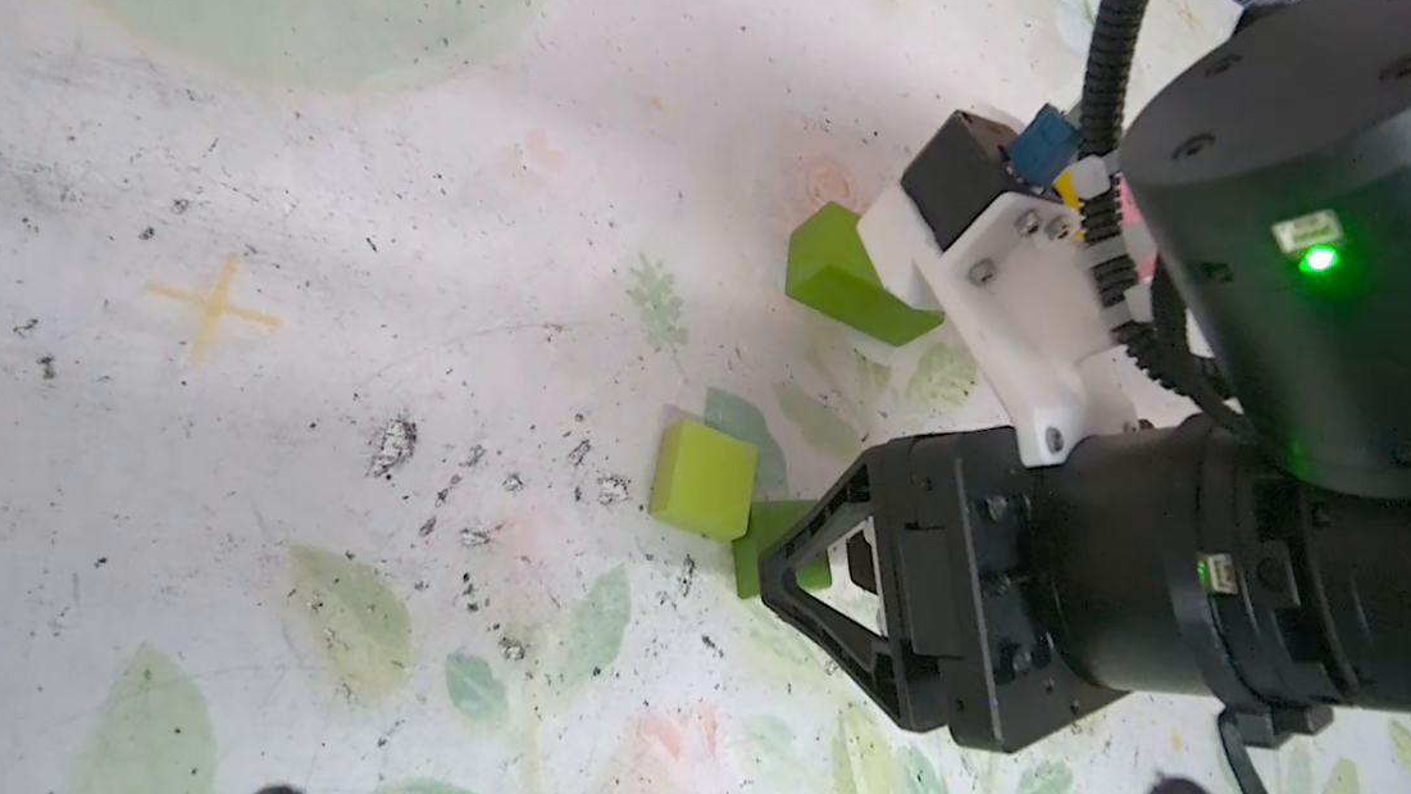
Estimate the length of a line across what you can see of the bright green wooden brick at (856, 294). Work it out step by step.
True size ≈ 6.4 cm
Opposite edges: (797, 227), (899, 344)
Size in pixels = √((899 − 797)² + (344 − 227)²) = 155 px
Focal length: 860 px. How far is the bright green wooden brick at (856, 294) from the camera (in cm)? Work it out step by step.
Depth = focal length × true size / size in pixels = 860 × 6.4 / 155 = 35.5 cm
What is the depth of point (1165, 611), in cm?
18.2
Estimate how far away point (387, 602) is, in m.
0.238
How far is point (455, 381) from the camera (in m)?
0.268
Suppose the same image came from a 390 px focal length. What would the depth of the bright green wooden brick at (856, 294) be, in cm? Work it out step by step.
Depth = focal length × true size / size in pixels = 390 × 6.4 / 155 = 16.1 cm
